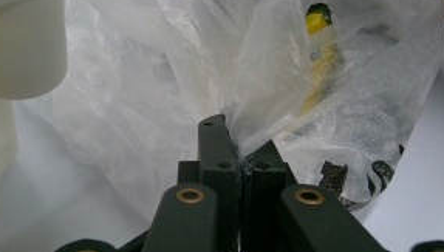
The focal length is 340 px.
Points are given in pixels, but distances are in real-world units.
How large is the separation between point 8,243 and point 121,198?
0.04 meters

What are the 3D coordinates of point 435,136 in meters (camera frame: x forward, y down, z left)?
(0.180, 0.006, -0.109)

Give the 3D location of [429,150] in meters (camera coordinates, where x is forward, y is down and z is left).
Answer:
(0.172, 0.012, -0.101)

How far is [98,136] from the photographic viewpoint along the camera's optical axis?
0.11 metres

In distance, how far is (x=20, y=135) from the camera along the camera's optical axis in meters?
0.12

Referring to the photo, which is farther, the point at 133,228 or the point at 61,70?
the point at 133,228

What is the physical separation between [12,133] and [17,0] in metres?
0.07

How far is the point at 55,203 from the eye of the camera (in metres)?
0.10

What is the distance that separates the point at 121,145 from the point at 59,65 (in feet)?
0.18

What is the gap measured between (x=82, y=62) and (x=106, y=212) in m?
0.06

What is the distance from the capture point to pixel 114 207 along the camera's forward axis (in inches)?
4.05

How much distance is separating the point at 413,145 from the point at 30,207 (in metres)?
0.17

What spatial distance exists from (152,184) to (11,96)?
0.05 meters

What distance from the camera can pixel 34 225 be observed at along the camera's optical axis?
0.10 m

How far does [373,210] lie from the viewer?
0.463 feet

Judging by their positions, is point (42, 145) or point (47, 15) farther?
point (42, 145)

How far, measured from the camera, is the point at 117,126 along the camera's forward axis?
0.11 m

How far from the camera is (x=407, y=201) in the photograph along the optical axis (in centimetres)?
14.9

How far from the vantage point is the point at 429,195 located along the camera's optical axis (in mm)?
155

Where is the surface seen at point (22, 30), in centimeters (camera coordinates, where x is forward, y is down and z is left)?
(5.1, -1.5, 3.2)
